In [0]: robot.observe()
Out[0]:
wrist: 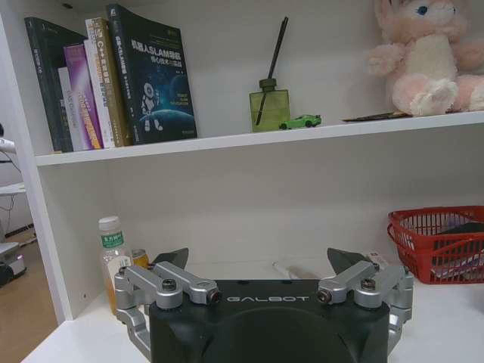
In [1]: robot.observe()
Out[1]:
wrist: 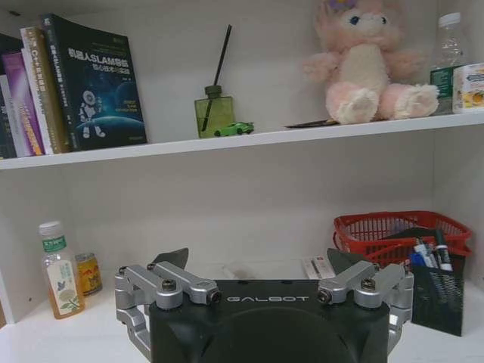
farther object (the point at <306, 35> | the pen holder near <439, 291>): The point at <306, 35>
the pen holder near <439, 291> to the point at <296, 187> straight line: 0.365 m
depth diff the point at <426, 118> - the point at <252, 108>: -0.245 m
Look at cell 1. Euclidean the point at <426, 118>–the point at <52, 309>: 0.831 m
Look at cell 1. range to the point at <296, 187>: 0.740 m
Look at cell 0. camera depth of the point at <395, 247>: 0.745 m
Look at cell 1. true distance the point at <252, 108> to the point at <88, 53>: 0.369 m
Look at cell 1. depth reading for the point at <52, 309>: 0.655 m
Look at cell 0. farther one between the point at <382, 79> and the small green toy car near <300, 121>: The point at <382, 79>
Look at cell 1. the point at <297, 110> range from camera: 0.706 m
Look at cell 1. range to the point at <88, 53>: 0.607 m
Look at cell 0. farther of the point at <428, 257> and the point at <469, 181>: The point at <469, 181>
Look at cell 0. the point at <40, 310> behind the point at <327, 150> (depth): 1.336 m
